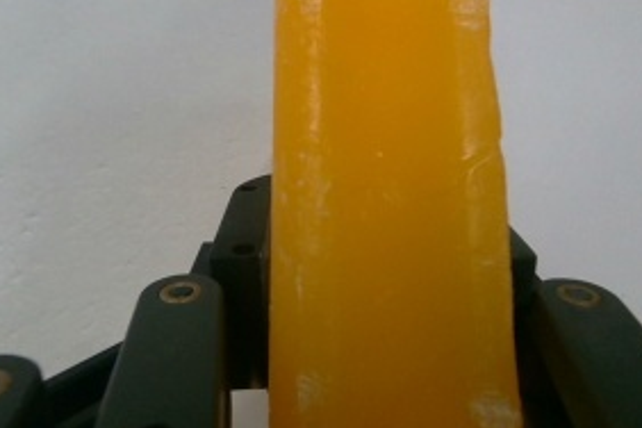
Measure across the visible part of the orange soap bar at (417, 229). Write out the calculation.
Real size ≈ 3.5 cm
Endpoints: (272, 229), (506, 229)
Size in pixels = 506 − 272 = 234 px
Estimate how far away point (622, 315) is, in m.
0.071
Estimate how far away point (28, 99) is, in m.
0.148
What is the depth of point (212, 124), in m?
0.152
